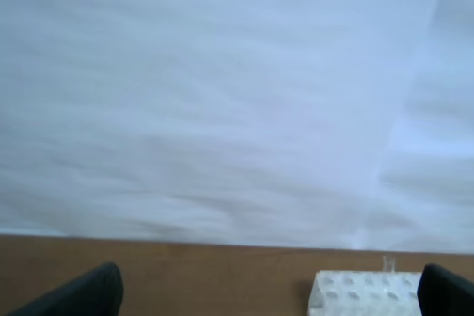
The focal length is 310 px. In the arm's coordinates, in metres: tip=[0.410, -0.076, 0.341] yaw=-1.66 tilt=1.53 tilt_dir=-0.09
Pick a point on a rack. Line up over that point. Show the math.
Rack: at (364, 303)
Going straight down, the gripper lands: below the picture
Offset right in the picture ≈ 0.145 m
Offset up in the picture ≈ 0.204 m
Picture right, in the arm's axes = (cos(yaw), sin(yaw)) = (cos(-1.66), sin(-1.66)) = (-0.089, -0.996)
Picture up, in the arm's axes = (-sin(yaw), cos(yaw)) = (0.996, -0.089)
Move = offset right * picture right + offset up * picture up = 0.145 * (-0.089, -0.996) + 0.204 * (0.996, -0.089) = (0.190, -0.163) m
Target = tip + move = (0.410, -0.076) + (0.190, -0.163) = (0.600, -0.239) m
Length of the move = sqrt(0.190^2 + (-0.163)^2) = 0.250 m
Lined up to begin with (within 0.02 m)? 0.250 >= 0.02, so no
